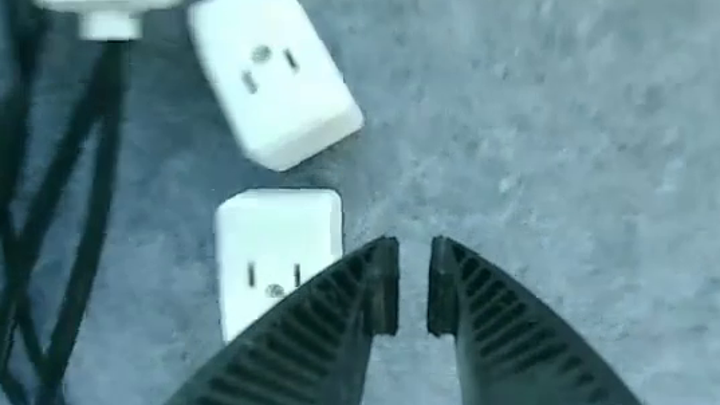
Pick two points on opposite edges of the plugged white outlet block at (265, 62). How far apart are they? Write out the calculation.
Actual size: about 3.2 cm
Edges: (214, 89), (317, 36)
Size in pixels = sqrt((317 - 214)^2 + (89 - 36)^2) = 116 px
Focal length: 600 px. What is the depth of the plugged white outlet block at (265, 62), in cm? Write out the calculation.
Depth = focal length * actual size / size in pixels = 600 * 3.2 / 116 = 16.6 cm
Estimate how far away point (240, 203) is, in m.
0.17
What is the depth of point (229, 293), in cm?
16.5
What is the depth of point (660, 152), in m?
0.19
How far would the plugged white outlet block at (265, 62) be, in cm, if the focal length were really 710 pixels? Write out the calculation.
Depth = focal length * actual size / size in pixels = 710 * 3.2 / 116 = 19.6 cm
